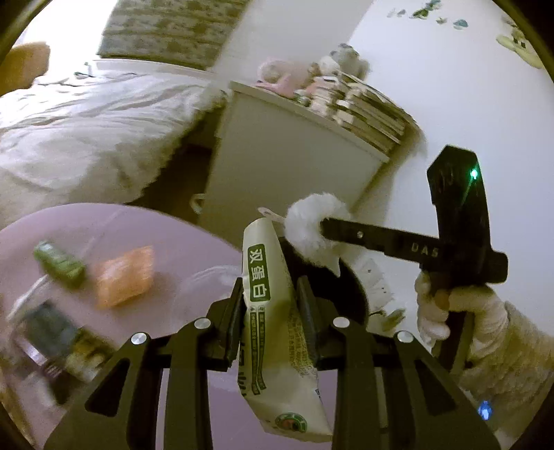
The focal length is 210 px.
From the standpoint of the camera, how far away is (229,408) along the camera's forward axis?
14.2 cm

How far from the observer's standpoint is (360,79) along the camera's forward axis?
95.2 cm

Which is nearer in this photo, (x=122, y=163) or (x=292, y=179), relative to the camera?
(x=122, y=163)

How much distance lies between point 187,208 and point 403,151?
1.098 m

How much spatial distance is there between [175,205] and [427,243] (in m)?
1.198

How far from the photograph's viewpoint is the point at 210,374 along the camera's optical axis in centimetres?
16.3

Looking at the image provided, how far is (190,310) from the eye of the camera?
20.6cm

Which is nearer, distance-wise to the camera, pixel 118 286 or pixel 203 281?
pixel 118 286

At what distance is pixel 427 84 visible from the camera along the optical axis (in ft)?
1.590

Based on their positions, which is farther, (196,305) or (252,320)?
(196,305)

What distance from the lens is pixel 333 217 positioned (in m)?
0.181

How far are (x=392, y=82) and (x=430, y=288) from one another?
981mm

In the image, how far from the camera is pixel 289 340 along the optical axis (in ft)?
0.295

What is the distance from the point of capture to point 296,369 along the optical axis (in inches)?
3.25

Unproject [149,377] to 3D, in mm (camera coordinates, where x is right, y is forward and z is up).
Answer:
(-44, 52, -52)

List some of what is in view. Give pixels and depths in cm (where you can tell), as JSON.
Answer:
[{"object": "round purple table", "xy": [194, 249], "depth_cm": 26.8}, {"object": "orange wrapper", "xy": [125, 275], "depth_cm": 17.1}, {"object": "bed", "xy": [86, 135]}, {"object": "green packet", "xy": [58, 264]}, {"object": "white cabinet", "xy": [284, 162], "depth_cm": 65.6}]

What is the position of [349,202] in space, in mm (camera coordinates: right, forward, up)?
(301, 798, 112)

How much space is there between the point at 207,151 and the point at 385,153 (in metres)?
1.458
